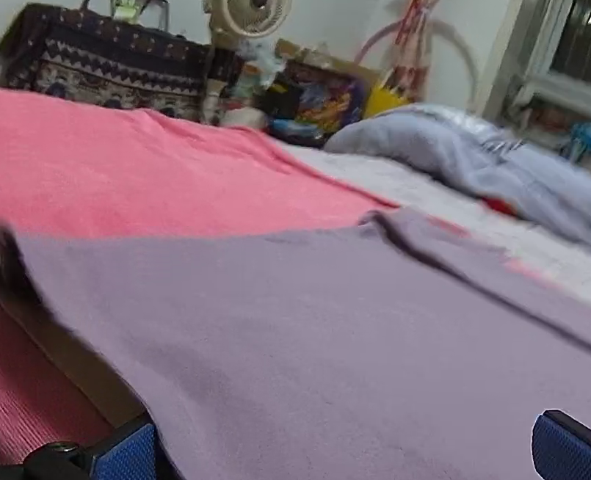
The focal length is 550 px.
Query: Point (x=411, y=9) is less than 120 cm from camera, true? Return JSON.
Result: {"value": false}
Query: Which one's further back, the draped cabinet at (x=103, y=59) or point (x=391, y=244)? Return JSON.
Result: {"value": "draped cabinet at (x=103, y=59)"}
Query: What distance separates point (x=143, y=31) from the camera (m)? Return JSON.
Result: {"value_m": 1.503}
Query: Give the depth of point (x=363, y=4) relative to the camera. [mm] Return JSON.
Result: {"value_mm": 2688}
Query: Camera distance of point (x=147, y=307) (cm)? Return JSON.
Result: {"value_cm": 20.9}
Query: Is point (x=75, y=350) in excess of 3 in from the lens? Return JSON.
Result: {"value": true}
